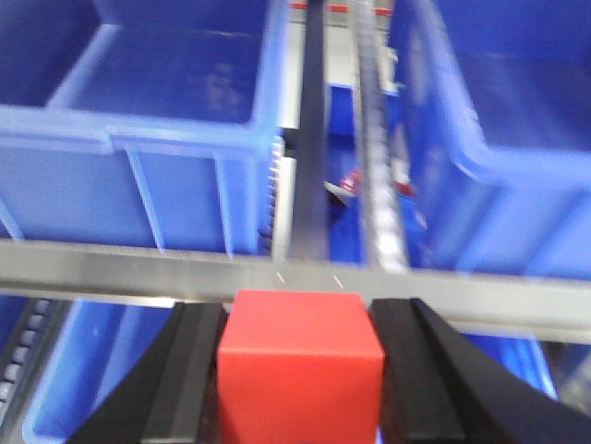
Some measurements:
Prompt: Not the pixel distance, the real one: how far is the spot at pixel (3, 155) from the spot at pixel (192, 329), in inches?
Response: 13.7 in

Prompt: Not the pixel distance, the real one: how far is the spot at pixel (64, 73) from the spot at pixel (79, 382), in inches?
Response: 19.8 in

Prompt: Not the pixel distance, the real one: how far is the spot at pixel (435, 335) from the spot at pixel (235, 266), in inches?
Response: 14.6 in

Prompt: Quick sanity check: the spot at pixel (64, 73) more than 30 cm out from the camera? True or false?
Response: true

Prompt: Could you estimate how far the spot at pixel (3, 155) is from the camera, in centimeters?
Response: 36.6 cm

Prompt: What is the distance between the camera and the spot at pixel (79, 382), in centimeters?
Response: 77.8 cm

